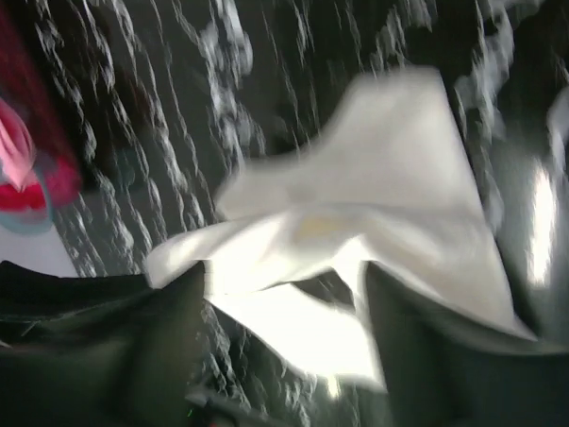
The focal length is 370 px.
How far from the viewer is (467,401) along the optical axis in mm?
62

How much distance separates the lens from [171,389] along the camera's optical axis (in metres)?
0.100

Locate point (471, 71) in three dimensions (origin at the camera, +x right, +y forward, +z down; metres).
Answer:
(0.112, 0.220, -0.085)

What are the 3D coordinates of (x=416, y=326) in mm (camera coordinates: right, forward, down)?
(31, 85, 26)

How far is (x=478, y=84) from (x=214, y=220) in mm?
288

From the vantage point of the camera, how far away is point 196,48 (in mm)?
325

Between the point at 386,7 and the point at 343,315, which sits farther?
the point at 343,315

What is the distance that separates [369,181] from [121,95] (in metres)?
0.296

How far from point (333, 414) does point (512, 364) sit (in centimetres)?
46.0

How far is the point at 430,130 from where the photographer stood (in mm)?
243

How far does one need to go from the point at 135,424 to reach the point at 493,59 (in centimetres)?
24.3

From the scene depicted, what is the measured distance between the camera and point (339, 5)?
24.5cm

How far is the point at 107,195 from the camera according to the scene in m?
0.519

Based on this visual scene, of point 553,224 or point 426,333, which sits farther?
point 553,224

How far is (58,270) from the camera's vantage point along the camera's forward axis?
0.739 meters

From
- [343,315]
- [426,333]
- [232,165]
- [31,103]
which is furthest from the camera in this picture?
[31,103]

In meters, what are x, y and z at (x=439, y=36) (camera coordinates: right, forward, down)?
(0.093, 0.221, -0.107)

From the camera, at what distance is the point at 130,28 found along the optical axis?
14.10 inches

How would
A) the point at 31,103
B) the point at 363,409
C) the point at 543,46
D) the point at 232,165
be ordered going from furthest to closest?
the point at 31,103, the point at 363,409, the point at 232,165, the point at 543,46

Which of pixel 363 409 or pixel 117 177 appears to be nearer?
pixel 363 409

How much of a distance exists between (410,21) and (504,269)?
17.9cm

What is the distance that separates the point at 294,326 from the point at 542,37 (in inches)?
12.05

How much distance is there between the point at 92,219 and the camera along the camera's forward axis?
0.576 metres
